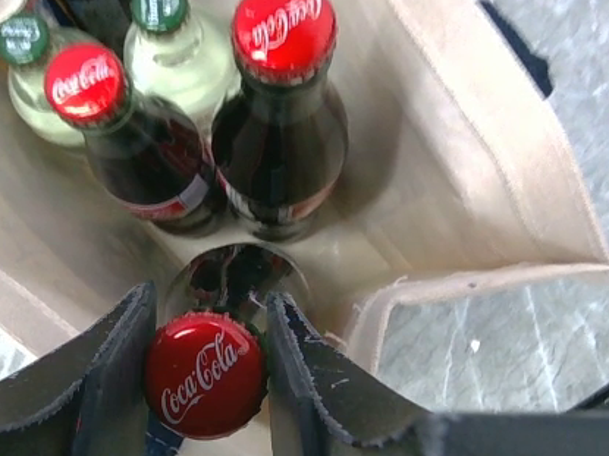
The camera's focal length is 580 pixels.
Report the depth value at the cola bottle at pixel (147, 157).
Roughly 24.5 cm
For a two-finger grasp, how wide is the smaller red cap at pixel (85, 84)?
Roughly 2.7 cm
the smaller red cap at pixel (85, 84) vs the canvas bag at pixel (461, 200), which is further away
The canvas bag
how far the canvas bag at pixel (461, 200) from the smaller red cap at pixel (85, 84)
Roughly 14.5 cm
